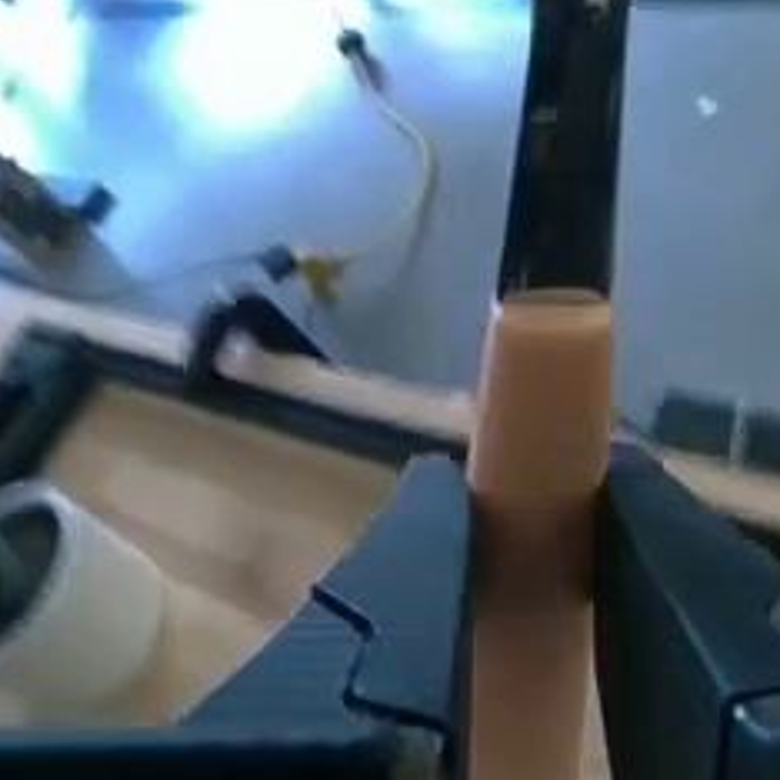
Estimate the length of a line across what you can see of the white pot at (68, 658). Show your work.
True size ≈ 8.9 cm
Opposite edges: (4, 688), (99, 523)
Apparent size = √((99 − 4)² + (688 − 523)²) = 190 px
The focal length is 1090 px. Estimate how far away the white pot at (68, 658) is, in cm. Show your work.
Depth = focal length × true size ÷ apparent size = 1090 × 8.9 ÷ 190 = 51.1 cm
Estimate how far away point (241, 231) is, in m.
2.222
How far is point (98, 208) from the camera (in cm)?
247.0
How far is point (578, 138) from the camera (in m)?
0.091
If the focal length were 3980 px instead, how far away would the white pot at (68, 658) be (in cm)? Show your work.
Depth = focal length × true size ÷ apparent size = 3980 × 8.9 ÷ 190 = 186.4 cm
